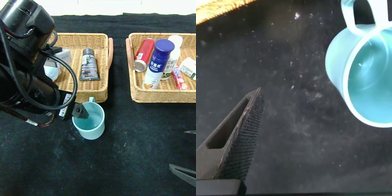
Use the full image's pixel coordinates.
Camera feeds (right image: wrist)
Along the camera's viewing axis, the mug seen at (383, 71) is 0.185 meters out.
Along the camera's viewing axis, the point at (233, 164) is 0.079 meters out.
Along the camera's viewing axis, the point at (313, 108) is 0.228 meters out.
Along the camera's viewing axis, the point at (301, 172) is 0.262 meters out.
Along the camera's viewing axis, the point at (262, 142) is 0.243 meters out.
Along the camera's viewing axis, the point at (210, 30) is 0.190 meters out.
